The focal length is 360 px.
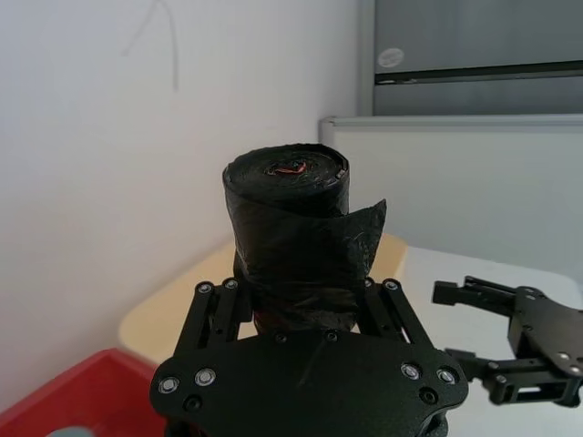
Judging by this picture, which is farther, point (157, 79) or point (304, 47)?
point (304, 47)

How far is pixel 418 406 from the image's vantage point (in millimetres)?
91

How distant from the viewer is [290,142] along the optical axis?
0.794 meters

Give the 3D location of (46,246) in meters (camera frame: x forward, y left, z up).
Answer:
(0.357, 0.247, -0.024)

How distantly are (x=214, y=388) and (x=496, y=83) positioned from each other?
1.147 metres

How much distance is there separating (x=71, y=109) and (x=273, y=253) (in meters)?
0.341

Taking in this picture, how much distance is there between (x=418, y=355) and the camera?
0.106 m

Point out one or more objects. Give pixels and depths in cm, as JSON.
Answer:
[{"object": "garbage bag", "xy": [293, 238], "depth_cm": 12.8}]

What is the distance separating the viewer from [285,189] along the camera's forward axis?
126mm

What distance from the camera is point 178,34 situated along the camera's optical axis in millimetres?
473

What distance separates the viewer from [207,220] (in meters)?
0.575

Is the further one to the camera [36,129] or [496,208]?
[496,208]

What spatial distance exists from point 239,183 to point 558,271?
89.9 centimetres

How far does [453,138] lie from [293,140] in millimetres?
351

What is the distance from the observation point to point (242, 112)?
624mm

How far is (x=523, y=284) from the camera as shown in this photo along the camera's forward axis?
0.556 metres

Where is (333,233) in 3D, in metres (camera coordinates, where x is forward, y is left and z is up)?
(0.125, -0.015, -0.004)

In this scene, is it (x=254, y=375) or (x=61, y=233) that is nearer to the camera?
(x=254, y=375)
